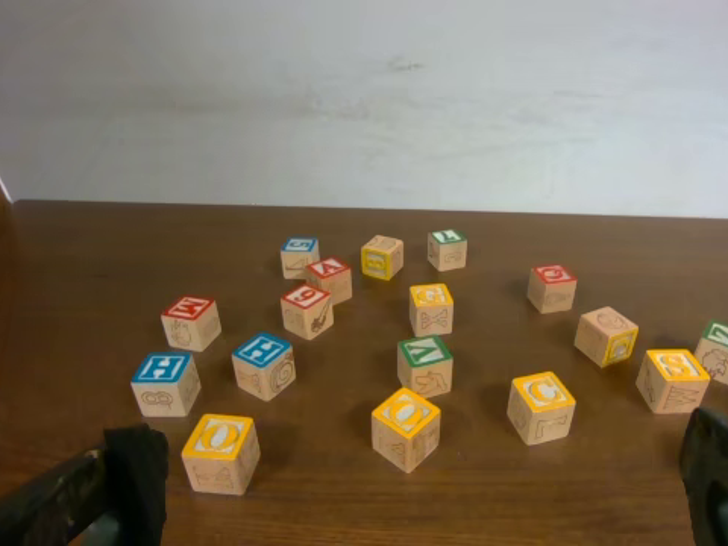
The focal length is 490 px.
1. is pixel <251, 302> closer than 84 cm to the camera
Yes.
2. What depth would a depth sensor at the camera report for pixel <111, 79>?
58.7 cm.
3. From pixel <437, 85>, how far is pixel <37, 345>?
45.0 cm.
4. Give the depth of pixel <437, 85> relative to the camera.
54.1 cm.
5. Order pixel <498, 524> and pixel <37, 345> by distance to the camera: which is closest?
Pixel <498, 524>.
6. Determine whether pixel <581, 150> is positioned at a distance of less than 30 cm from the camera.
No.
